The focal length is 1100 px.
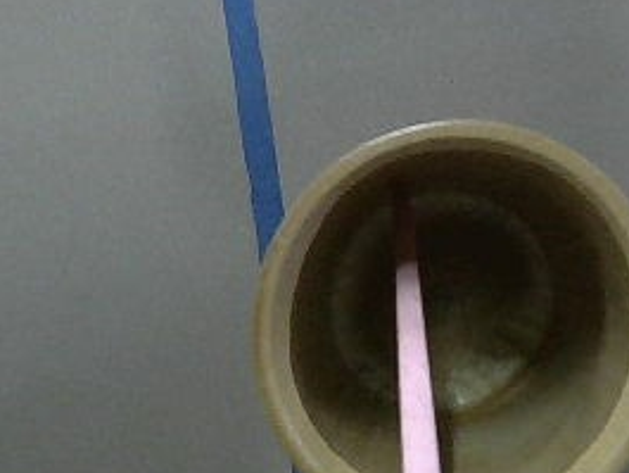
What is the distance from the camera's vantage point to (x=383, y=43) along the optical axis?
342mm

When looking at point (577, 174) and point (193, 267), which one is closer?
point (577, 174)

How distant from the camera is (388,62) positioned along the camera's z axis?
342mm

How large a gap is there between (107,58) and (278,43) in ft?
0.18

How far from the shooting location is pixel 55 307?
35.2 cm

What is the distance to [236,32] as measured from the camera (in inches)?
13.63

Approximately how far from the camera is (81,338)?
35.1 centimetres

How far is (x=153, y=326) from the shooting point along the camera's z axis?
0.35m

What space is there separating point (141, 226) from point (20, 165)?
44 mm

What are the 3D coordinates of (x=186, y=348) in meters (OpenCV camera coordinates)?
(-0.040, 0.035, 0.348)

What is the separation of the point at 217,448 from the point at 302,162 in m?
0.09

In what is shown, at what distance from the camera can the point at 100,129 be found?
35.0cm

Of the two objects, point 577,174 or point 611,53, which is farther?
point 611,53

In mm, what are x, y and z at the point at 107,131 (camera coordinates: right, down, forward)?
(-66, -33, 350)

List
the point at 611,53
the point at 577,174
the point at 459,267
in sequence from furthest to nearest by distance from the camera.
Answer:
1. the point at 611,53
2. the point at 459,267
3. the point at 577,174

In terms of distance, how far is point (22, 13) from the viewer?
1.155 feet

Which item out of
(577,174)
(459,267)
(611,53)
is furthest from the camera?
(611,53)

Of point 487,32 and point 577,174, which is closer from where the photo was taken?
point 577,174

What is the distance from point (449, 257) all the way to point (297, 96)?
0.08 meters

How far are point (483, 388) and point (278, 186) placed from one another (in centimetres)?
9.3

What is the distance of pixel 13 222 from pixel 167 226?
5.0 centimetres

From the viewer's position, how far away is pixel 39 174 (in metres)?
0.35

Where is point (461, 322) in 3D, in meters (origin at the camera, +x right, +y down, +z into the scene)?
(0.041, 0.024, 0.305)
